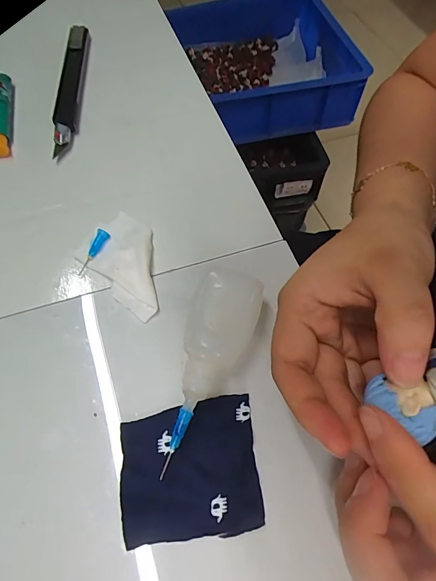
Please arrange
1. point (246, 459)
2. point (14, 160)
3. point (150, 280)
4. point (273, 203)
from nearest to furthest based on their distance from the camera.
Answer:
point (246, 459), point (150, 280), point (14, 160), point (273, 203)

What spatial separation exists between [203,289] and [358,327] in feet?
0.262

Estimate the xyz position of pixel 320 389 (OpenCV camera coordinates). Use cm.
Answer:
(4.1, 4.0, 14.8)

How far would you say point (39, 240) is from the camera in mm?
277

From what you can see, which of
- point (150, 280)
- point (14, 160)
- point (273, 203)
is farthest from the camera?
point (273, 203)

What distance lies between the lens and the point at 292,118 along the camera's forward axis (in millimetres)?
819

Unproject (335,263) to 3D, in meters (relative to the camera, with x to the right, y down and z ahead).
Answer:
(0.052, -0.012, 0.163)

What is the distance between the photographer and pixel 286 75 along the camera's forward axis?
1032 mm

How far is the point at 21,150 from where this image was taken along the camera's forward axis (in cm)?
25.5

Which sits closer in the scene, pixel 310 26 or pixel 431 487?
pixel 431 487

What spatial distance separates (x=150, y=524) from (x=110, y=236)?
0.153 metres

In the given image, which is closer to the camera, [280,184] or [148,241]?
[148,241]

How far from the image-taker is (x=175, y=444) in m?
0.164

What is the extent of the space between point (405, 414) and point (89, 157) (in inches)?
9.87

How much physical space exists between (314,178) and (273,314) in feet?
2.447

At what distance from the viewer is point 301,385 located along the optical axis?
0.148m

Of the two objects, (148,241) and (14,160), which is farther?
(14,160)

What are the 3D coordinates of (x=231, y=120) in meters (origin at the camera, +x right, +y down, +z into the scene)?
(0.029, -0.362, 0.784)

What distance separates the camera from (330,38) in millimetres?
917

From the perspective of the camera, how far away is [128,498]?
0.531 feet

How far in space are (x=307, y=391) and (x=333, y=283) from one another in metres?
0.049

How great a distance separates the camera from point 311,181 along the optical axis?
882 millimetres

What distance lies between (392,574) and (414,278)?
9.7cm
